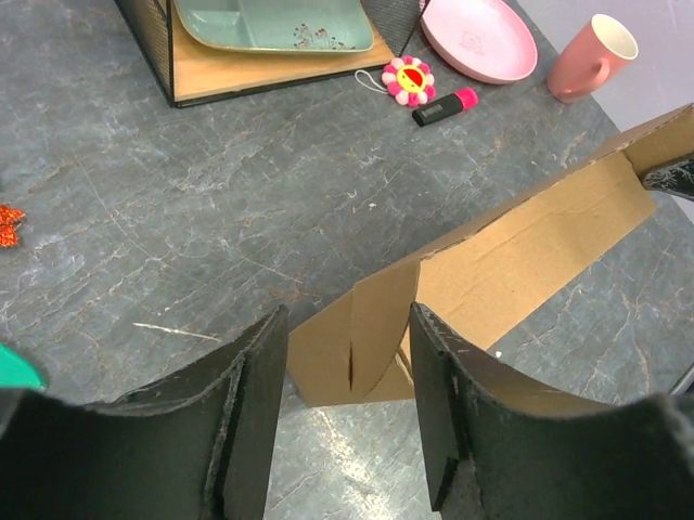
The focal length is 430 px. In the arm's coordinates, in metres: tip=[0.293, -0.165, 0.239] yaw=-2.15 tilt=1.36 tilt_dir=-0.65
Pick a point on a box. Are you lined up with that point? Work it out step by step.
Box: pixel (488, 273)
Where the gripper would land if it went straight down: (265, 406)
Error right in the picture ≈ 0.093 m
Error up in the picture ≈ 0.049 m
Picture right, in the arm's axes = (cos(yaw), sin(yaw)) = (cos(-2.15), sin(-2.15)) = (-0.547, -0.837)
Picture up, in the arm's axes = (-sin(yaw), cos(yaw)) = (0.837, -0.547)
Move = error right × picture right + error up × picture up = 0.093 × (-0.547, -0.837) + 0.049 × (0.837, -0.547) = (-0.010, -0.105) m
New position = tip + move = (0.293, -0.165) + (-0.010, -0.105) = (0.283, -0.270) m
Distance to move = √((-0.010)² + (-0.105)²) = 0.105 m
Lined up (within 0.02 m)? 0.105 ≥ 0.02, so no
